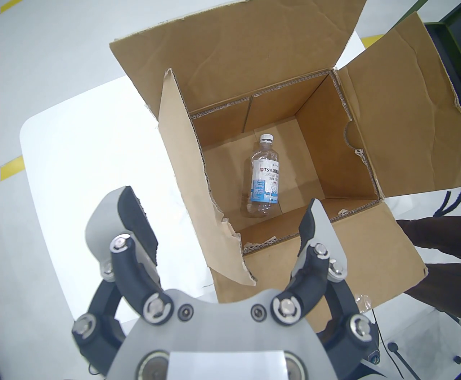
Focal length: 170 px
The physical width of the blue-and-white label at (x=264, y=180) comes out to 5 centimetres.
The range from the camera to the brown cardboard box at (x=252, y=66) is 23 centimetres.
The real-world width of the bottle at (x=263, y=198) is close to 6 centimetres.
At full length, the blue-and-white label at (x=264, y=180) measures close to 9 centimetres.
